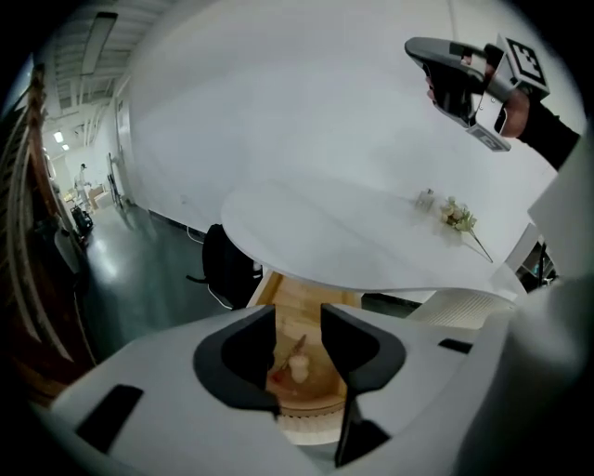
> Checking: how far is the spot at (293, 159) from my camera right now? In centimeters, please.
~65.1 cm
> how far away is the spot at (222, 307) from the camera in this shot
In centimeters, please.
~84.7 cm
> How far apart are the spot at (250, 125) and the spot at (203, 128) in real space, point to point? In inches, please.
~15.2 in
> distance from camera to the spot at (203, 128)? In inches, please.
~26.6 in
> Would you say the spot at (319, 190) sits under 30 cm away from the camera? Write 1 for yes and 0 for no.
0
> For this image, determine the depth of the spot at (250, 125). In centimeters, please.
~60.6 cm
